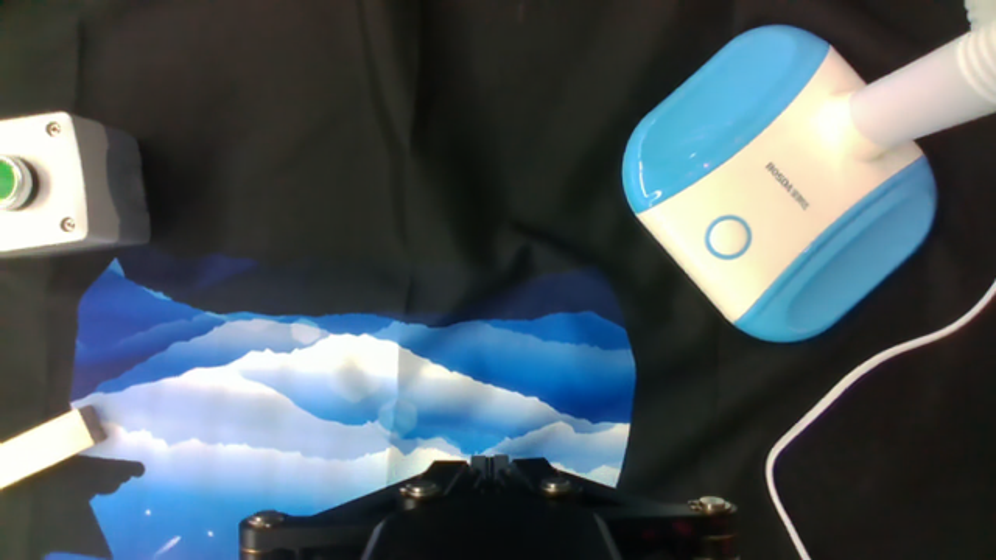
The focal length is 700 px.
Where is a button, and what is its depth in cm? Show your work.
Location: (727, 238)
Opposite edges: (705, 237), (750, 237)
Apparent size = 750 - 705 = 45 px
Real size: about 2.6 cm
Depth = focal length * real size / apparent size = 700 * 2.6 / 45 = 40.4 cm
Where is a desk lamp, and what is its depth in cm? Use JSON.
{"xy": [778, 178], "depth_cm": 41.8}
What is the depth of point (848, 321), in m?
0.453
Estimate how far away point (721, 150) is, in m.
0.423
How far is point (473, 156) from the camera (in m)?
0.443
